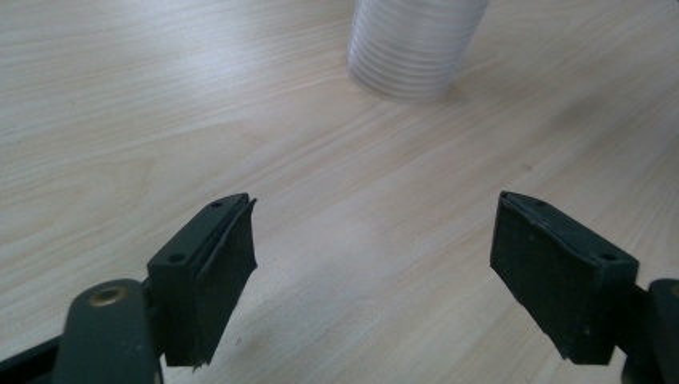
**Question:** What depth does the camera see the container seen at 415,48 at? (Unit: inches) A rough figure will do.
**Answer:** Somewhere near 7 in.

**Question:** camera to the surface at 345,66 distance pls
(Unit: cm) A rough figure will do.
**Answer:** The depth is 23 cm.

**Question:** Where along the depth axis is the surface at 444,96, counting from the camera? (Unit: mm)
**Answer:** 225 mm.

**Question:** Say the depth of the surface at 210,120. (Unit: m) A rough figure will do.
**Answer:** That's 0.18 m.

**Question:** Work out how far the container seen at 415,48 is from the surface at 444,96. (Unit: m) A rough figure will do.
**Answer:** 0.05 m or so.

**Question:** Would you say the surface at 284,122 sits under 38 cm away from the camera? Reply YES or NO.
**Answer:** YES.

